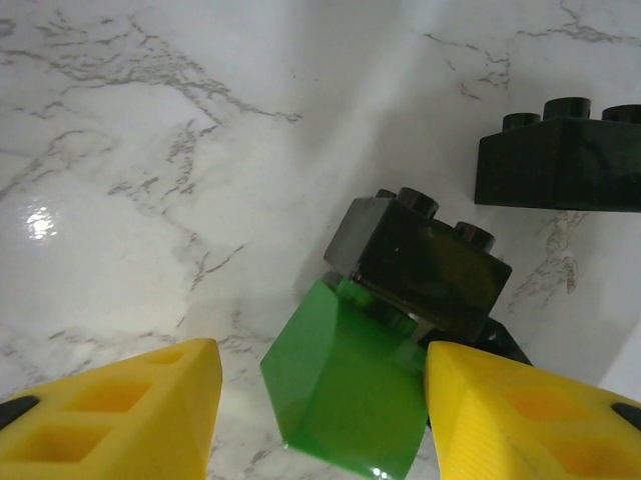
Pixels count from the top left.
The green lego @ <344, 375> lies at roughly 8 centimetres from the camera.
